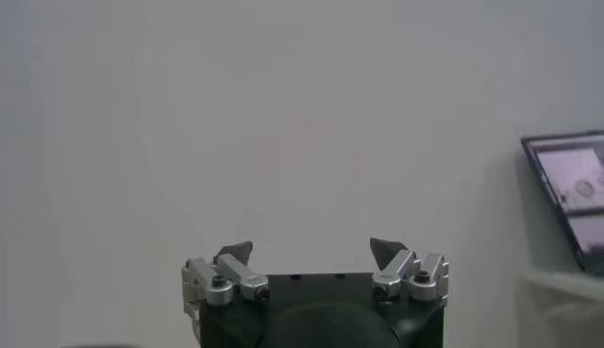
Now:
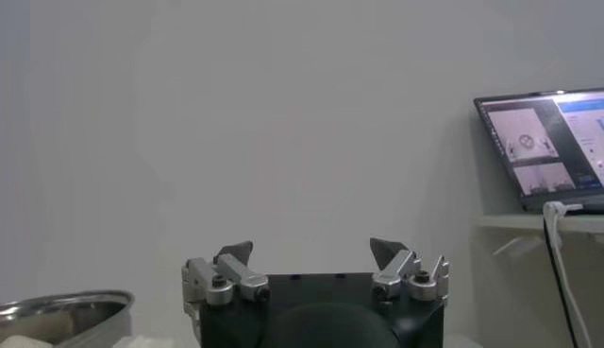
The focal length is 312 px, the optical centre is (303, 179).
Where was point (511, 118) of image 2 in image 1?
[566, 161]
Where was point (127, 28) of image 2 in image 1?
[163, 71]
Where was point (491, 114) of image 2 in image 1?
[541, 156]
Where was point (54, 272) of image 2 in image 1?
[87, 307]
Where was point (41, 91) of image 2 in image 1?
[84, 132]
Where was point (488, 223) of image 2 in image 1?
[537, 280]
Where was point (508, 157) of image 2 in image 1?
[561, 206]
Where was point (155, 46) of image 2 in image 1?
[188, 88]
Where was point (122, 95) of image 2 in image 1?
[156, 136]
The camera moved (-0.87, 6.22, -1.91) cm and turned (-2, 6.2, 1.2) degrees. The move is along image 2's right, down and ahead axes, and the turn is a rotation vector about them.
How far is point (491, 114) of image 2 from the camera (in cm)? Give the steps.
Same point in image 1: (541, 156)
Lens distortion: small
Corrected for the turn = (541, 156) rotated by (2, -6.2, -1.2) degrees = (492, 143)
Disparity in y = 143 - 114 = 29 px
Pixels from centre = 143 - 179 = -36 px
Depth = (focal length × move down - pixels from centre × move ahead) / disparity = (312 × 6.22 - (-36) × (-1.91)) / 29 = (1940.64 - 68.76) / 29 = 1871.88 / 29 = 64.5 cm
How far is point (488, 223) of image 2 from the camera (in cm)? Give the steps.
Same point in image 1: (537, 280)
Lens distortion: small
Corrected for the turn = (537, 280) rotated by (2, -6.2, -1.2) degrees = (488, 257)
Disparity in y = 257 - 223 = 34 px
Pixels from centre = 257 - 179 = 78 px
Depth = (focal length × move down - pixels from centre × move ahead) / disparity = (312 × 6.22 - 78 × (-1.91)) / 34 = (1940.64 - (-148.98)) / 34 = 2089.62 / 34 = 61.5 cm
